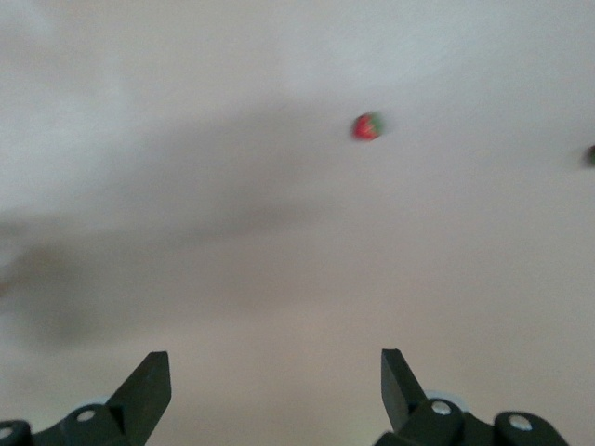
Would you say the strawberry is wider than 0.02 m?
yes
What's the distance to the strawberry from the camera position? Report lengths in m. Just the number.
0.442
